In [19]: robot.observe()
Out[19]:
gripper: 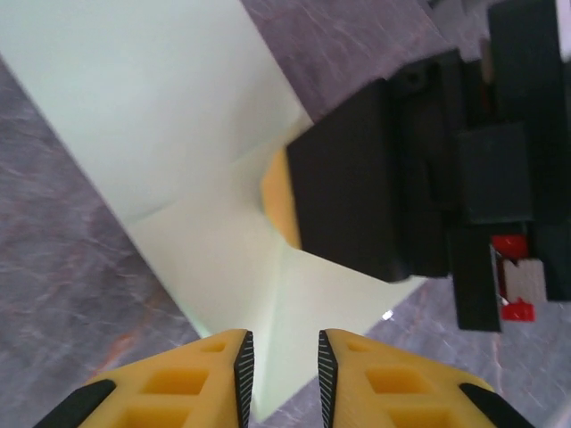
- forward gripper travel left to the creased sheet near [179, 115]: 8 cm
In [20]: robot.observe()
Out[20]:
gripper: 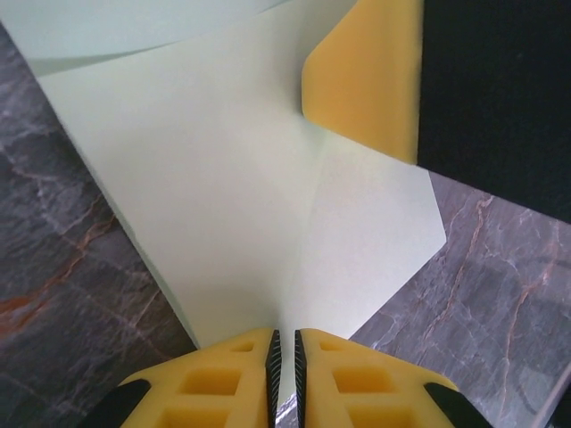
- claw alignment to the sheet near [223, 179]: 1 cm to the left, 4 cm up
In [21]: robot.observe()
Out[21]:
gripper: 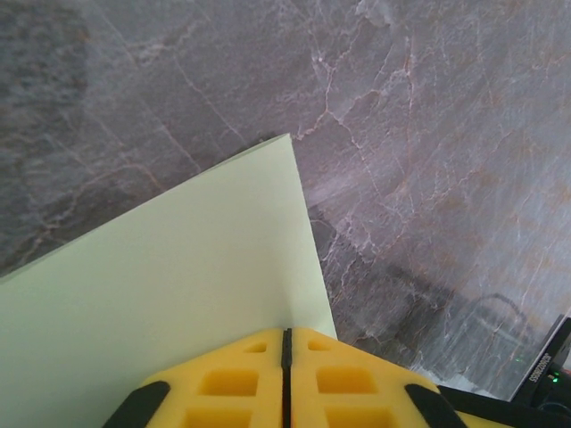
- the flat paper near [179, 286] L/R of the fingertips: Left
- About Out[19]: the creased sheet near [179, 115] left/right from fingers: 4 cm to the left
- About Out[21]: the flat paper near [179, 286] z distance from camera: 7 cm
